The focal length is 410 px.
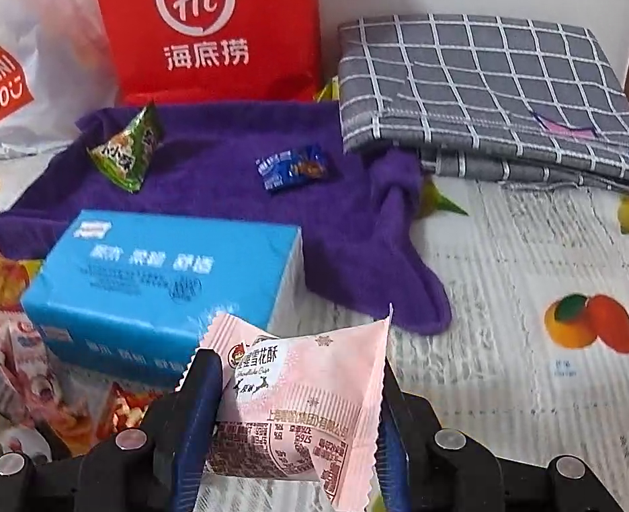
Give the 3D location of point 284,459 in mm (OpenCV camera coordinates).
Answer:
(-7, 48, 89)

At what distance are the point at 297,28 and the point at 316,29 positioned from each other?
0.111 feet

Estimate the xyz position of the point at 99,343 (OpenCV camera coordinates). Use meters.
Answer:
(-0.118, 0.049, 0.203)

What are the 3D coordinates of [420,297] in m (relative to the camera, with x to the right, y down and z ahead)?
(0.064, 0.025, 0.244)

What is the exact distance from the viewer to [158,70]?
40.0 cm

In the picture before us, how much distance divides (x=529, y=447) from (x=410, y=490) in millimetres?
164

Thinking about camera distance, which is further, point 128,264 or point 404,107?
point 404,107

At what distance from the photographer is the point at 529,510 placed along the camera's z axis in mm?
63

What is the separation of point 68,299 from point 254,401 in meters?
0.156

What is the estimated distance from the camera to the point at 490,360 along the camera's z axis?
8.96 inches

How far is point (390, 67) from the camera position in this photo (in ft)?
1.283

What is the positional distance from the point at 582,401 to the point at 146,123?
40.7cm

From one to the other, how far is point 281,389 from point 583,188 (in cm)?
37.9

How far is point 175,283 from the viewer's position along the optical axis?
200 millimetres

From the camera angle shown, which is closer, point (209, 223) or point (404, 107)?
point (209, 223)

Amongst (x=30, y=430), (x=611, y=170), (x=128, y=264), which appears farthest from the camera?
(x=611, y=170)

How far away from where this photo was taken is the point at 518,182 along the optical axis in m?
0.349

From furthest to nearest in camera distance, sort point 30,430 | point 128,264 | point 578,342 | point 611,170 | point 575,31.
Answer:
point 575,31
point 611,170
point 578,342
point 128,264
point 30,430

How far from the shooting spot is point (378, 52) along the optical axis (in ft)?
1.349

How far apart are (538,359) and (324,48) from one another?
424 millimetres

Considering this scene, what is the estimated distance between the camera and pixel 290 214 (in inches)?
12.65

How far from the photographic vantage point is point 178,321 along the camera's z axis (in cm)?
18.6
